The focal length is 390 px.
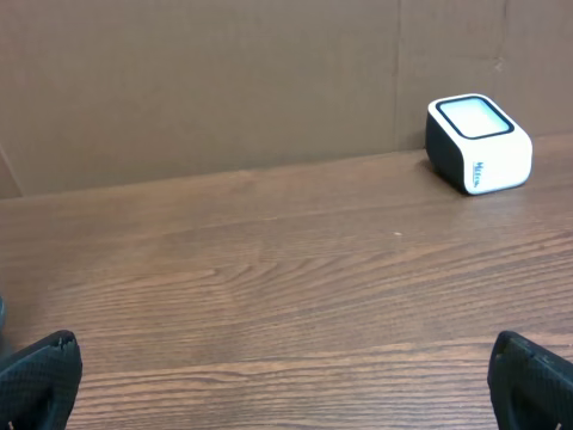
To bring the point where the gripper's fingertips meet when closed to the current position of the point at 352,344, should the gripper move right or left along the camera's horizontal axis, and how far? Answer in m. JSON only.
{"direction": "right", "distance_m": 0.055}

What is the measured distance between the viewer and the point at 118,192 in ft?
1.996

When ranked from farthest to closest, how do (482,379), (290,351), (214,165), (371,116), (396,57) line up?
(214,165), (371,116), (396,57), (290,351), (482,379)

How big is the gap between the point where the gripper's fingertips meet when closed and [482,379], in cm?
4.9

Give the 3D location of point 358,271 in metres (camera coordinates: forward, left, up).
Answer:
(0.379, -0.070, -0.055)

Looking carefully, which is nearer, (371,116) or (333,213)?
(333,213)

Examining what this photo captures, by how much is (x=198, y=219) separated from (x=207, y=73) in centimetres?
22.9

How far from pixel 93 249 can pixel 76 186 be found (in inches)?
10.90

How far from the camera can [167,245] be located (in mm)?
459

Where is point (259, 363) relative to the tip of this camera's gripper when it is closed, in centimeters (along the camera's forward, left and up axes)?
(20.4, 1.8, -8.1)

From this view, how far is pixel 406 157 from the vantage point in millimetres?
599

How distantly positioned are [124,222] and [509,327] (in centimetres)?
45.7

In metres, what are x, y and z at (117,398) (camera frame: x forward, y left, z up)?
(0.284, 0.126, -0.137)

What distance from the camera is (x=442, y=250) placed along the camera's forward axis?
394 millimetres

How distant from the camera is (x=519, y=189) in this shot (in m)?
0.479

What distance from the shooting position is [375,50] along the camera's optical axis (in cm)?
55.7

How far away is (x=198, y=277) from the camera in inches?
15.74

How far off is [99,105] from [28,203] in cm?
19.6

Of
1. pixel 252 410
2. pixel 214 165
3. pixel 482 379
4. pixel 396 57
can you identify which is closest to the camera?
pixel 482 379

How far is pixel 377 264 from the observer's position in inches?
15.15

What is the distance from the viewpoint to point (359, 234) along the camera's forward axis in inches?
17.08

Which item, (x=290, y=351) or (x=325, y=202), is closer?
(x=290, y=351)

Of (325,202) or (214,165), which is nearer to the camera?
(325,202)

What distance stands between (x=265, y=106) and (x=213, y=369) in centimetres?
41.9

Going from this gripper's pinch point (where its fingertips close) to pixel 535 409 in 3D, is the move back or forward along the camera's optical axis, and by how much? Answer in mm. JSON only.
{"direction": "back", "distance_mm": 23}

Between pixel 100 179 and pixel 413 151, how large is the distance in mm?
535

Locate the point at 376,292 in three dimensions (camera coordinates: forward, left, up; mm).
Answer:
(353, -82, -70)
